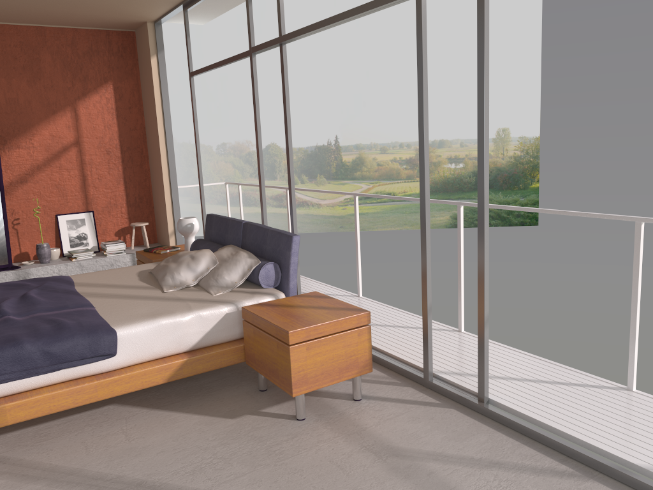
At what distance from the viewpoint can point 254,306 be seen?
3.61 metres

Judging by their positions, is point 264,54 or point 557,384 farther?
point 264,54

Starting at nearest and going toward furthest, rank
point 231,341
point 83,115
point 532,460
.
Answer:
point 532,460 → point 231,341 → point 83,115

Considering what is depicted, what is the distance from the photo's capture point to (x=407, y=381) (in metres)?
3.72

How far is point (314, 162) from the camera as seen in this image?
24.1m

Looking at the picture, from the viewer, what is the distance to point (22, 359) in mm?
3021

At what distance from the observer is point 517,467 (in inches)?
107

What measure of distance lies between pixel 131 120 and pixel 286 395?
213 inches

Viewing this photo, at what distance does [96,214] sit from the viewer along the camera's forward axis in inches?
298

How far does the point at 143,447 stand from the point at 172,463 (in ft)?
0.87

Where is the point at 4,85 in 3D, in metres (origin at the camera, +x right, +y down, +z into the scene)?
(-3.88, -1.92, 6.83)

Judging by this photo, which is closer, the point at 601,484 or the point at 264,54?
the point at 601,484

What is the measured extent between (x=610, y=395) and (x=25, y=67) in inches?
281

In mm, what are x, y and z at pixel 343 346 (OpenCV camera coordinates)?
(99, 592, 3313)

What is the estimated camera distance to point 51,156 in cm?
720

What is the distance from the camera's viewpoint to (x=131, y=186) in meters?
7.78

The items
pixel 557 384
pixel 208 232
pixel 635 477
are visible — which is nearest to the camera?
pixel 635 477

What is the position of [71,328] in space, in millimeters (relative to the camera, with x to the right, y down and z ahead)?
(-1465, 478, 3251)

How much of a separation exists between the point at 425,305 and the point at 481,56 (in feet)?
4.85

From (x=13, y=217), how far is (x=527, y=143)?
20256 millimetres

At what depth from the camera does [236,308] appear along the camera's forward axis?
371cm

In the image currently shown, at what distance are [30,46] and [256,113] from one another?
3713mm
